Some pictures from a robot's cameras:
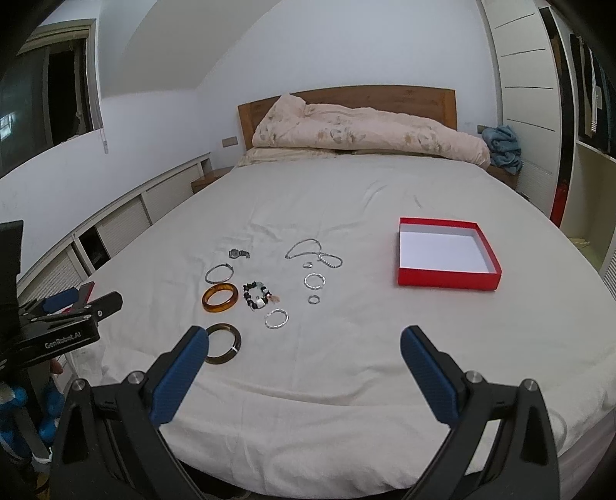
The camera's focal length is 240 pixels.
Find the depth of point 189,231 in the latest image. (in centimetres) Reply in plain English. It's 74.6 cm away.
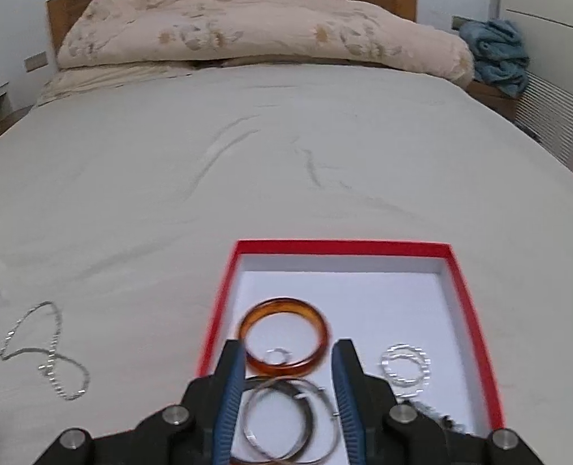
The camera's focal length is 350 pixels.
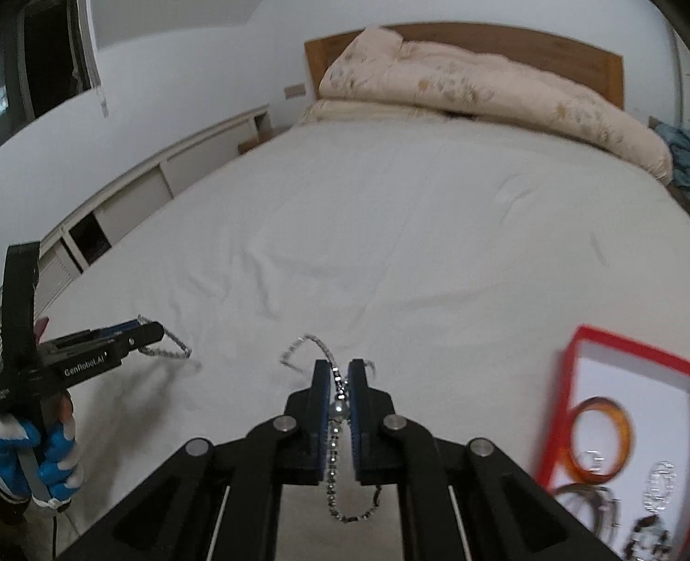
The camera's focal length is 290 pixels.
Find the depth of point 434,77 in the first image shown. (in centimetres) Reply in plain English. Its depth is about 123.1 cm.
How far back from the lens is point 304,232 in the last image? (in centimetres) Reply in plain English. Roughly 42.0 cm from the viewpoint.
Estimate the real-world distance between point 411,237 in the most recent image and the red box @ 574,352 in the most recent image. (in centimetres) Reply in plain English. The distance is about 24.8 cm.
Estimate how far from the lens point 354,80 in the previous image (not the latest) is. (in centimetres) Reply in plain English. It's about 94.5 cm away.
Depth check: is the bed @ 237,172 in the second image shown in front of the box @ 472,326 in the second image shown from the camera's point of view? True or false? False.
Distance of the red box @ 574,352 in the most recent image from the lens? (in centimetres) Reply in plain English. Approximately 16.2 cm.
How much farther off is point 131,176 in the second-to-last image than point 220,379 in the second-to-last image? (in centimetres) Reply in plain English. Point 131,176 in the second-to-last image is farther by 42.4 cm.
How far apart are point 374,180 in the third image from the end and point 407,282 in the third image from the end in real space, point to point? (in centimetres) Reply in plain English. It comes to 63.1 cm.
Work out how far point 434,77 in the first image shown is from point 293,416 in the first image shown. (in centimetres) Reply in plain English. Around 215.7 cm, point to point.
